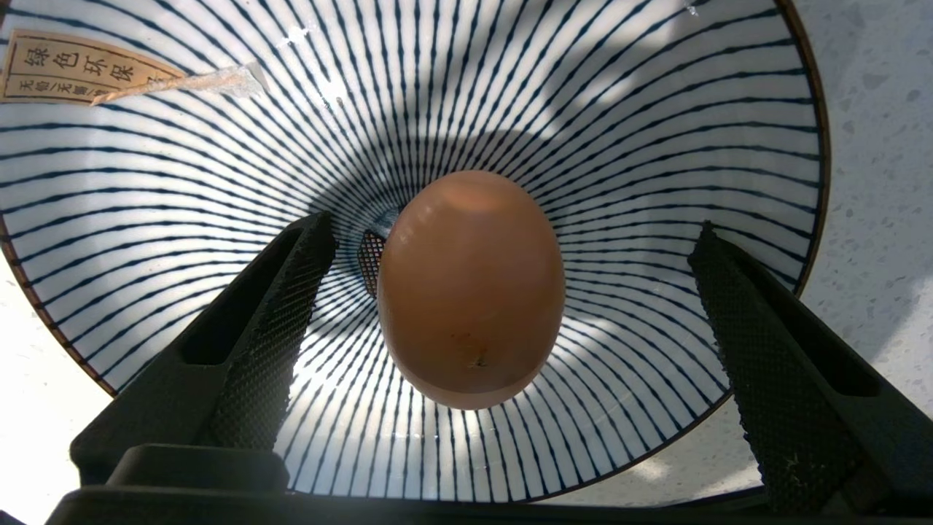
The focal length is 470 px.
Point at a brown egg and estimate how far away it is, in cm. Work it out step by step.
Position in the image: (471, 267)
Opposite edges: (460, 407), (482, 171)
Size in the image = sqrt((482 - 460)^2 + (407 - 171)^2) = 237 px
Actual size ≈ 5.3 cm
Distance = focal length * actual size / size in the image = 470 * 5.3 / 237 = 10.5 cm
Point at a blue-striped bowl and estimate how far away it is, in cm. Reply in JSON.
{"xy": [636, 104], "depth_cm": 10.8}
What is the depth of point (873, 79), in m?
0.108
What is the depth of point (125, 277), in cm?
12.1
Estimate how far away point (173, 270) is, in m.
0.126
